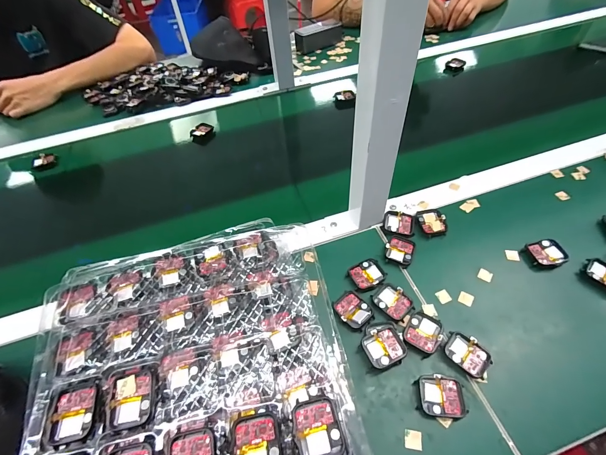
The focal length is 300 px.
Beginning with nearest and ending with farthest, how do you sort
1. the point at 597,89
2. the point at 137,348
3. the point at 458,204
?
the point at 137,348, the point at 458,204, the point at 597,89

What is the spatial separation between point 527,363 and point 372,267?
7.60 inches

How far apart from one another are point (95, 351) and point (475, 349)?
39.4cm

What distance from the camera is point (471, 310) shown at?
367 mm

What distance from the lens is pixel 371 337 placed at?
0.340 metres

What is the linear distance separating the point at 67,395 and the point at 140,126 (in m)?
0.560

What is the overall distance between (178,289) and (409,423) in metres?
0.277

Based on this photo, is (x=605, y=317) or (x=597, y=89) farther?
(x=597, y=89)

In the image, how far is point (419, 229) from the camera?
1.439 feet

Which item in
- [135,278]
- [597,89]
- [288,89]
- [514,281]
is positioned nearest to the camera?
[135,278]

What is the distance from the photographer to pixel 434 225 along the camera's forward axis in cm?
43.8

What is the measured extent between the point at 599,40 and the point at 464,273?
47.44 inches

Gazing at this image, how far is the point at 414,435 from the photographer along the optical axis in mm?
298

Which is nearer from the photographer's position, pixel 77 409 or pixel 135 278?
pixel 77 409

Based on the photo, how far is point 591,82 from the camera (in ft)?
4.509

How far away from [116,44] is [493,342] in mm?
1070

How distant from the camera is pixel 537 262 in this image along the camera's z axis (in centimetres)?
39.5

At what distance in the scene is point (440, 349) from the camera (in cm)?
33.8

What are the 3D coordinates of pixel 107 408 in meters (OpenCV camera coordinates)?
(-0.168, 0.156, 0.260)

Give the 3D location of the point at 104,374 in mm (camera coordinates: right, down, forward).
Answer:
(-183, 136, 279)

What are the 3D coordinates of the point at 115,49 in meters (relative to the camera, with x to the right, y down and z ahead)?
(-0.505, -0.480, 0.814)

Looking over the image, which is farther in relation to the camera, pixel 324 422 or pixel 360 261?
pixel 360 261

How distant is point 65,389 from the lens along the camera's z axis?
0.885 ft
